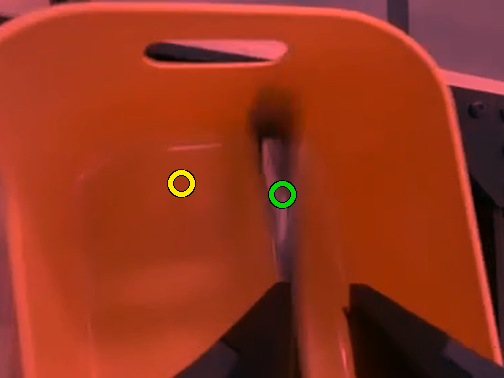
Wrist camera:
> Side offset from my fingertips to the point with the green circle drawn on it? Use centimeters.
Left 1.1 cm
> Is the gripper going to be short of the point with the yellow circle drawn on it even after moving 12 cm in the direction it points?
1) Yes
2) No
2
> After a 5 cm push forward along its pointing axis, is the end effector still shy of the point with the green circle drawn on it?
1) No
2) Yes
2
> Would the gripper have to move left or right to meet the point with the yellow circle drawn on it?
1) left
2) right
1
